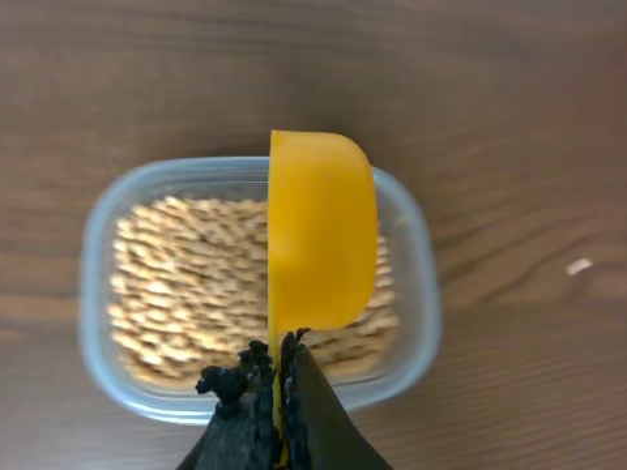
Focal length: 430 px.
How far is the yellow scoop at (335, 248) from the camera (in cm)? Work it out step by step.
Physical size ≈ 2.8 cm
Edge pixels: (268, 248), (375, 248)
Size in the image = 375 - 268 = 107 px
Depth = focal length * physical size / size in the image = 430 * 2.8 / 107 = 11.3 cm
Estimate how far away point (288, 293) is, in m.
0.106
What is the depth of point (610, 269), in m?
0.305
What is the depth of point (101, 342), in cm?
17.8
